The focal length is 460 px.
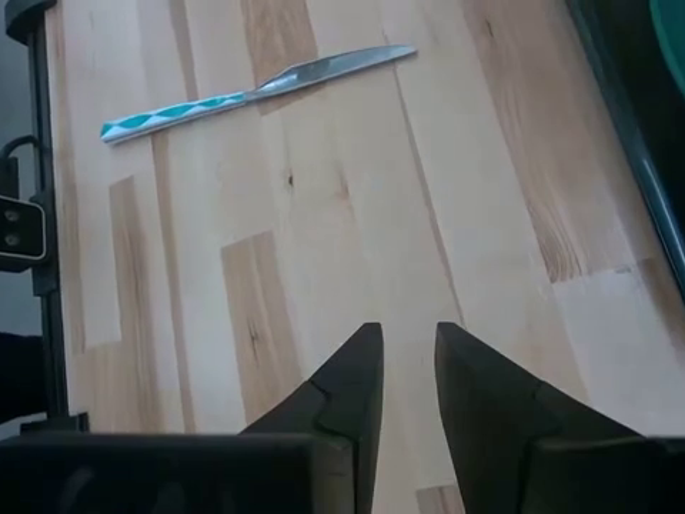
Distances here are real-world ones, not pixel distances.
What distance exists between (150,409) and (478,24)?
29.6 cm

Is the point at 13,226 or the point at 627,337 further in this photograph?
the point at 13,226

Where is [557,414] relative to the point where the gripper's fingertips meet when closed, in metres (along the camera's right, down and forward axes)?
(0.014, 0.002, -0.046)

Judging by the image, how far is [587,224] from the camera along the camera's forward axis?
20.9 centimetres

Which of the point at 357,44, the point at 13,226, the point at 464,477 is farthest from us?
the point at 13,226

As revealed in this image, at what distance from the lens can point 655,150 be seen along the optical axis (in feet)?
0.61

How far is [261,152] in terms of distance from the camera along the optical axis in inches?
11.44

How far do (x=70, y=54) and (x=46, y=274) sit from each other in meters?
0.18

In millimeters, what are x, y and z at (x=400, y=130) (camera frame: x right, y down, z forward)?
(32, -70, 255)

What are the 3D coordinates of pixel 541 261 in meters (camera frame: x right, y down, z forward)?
(0.094, 0.002, 0.215)

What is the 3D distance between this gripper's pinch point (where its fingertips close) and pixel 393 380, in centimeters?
13.4

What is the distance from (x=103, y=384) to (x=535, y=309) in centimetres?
27.4

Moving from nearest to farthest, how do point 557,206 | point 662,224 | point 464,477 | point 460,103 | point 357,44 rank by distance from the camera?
1. point 464,477
2. point 662,224
3. point 557,206
4. point 460,103
5. point 357,44

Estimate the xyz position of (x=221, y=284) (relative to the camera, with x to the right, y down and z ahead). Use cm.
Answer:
(-7.3, 1.7, 28.6)

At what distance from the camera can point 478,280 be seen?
225 millimetres

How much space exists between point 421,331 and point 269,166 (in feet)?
0.45

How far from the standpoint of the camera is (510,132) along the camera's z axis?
0.23 meters

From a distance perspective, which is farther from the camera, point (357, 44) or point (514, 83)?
point (357, 44)

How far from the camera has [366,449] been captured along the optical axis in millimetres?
68

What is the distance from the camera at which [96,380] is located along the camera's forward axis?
1.035 feet

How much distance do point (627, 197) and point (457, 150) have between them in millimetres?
83

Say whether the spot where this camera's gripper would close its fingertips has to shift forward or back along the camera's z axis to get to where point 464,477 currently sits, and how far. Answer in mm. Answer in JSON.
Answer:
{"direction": "back", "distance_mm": 25}

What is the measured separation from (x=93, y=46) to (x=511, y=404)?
424 mm

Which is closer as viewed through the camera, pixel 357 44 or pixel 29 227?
pixel 357 44

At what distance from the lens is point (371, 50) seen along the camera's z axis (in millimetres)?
268

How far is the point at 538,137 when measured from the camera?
0.23 meters

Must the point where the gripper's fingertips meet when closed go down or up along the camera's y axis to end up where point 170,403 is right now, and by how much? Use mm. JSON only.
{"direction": "down", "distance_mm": 70}
